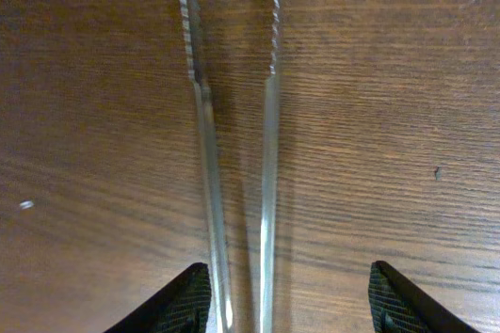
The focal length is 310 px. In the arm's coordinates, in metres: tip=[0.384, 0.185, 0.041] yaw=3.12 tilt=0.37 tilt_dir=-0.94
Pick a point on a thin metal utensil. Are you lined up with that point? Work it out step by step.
Thin metal utensil: pixel (191, 22)
Going straight down, the gripper lands at: (315, 221)
Offset right in the picture ≈ -0.062 m
Offset up in the picture ≈ 0.094 m
Picture right, in the arm's axes = (cos(yaw), sin(yaw)) = (cos(3.12), sin(3.12)) = (-1.000, 0.022)
Picture up, in the arm's axes = (-sin(yaw), cos(yaw)) = (-0.022, -1.000)
Move = offset right × picture right + offset up × picture up = -0.062 × (-1.000, 0.022) + 0.094 × (-0.022, -1.000) = (0.060, -0.095) m
Target = tip + move = (0.384, 0.185) + (0.060, -0.095) = (0.444, 0.090) m
Length of the move = √(0.060² + (-0.095)²) = 0.112 m
Lined up (within 0.02 m)? 0.112 ≥ 0.02, so no
